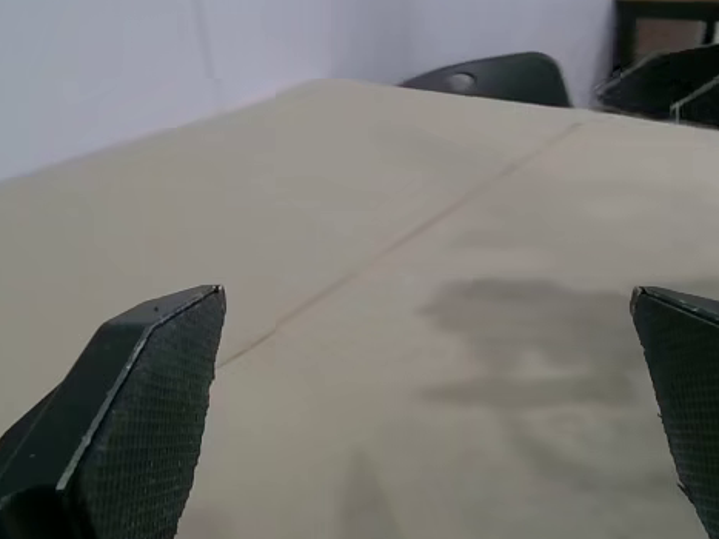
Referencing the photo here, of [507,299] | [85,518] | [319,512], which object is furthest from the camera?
[507,299]

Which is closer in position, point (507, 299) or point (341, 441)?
point (341, 441)

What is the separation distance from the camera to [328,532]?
0.20m

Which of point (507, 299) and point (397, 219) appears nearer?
point (507, 299)

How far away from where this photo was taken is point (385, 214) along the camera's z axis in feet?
1.39

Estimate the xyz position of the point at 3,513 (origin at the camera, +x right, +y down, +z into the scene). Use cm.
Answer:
(-3.3, 2.2, 5.6)

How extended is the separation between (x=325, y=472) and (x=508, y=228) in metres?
0.22

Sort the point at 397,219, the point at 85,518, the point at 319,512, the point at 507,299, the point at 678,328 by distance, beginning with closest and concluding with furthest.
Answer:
the point at 85,518 < the point at 678,328 < the point at 319,512 < the point at 507,299 < the point at 397,219

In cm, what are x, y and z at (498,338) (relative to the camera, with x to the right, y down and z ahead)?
(6.5, 3.2, 28.4)

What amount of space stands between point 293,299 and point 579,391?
6.06 inches

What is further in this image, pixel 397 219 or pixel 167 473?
pixel 397 219

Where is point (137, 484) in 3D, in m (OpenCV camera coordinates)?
(-0.025, 0.025, 0.070)

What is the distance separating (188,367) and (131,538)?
0.98 inches

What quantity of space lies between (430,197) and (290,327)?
18.2 centimetres

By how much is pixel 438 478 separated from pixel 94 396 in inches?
6.67

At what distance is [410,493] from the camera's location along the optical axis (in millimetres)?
211

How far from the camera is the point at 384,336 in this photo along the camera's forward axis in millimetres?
292

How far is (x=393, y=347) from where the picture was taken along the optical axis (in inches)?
11.17

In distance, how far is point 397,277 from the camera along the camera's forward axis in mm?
341

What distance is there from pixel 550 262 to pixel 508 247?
3.0 centimetres

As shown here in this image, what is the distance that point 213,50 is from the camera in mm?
686

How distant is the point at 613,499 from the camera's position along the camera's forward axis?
0.644ft

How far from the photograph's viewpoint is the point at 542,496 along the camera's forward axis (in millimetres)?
203
